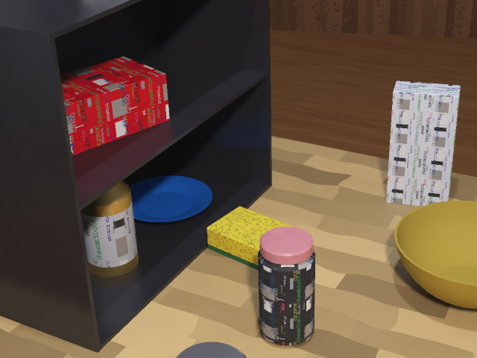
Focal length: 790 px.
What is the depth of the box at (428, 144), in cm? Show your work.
Actual size ≈ 8.8 cm
Endpoints: (390, 141), (453, 146)
Size in pixels = √((453 - 390)² + (146 - 141)²) = 63 px
Depth = focal length × actual size / size in pixels = 790 × 8.8 / 63 = 110.3 cm
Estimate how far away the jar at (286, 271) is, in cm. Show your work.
Actual size ≈ 13.6 cm
Endpoints: (286, 227), (286, 345)
Size in pixels = 345 - 227 = 118 px
Depth = focal length × actual size / size in pixels = 790 × 13.6 / 118 = 91.1 cm
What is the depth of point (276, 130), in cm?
296.0
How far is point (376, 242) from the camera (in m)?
1.091
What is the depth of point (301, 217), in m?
1.158
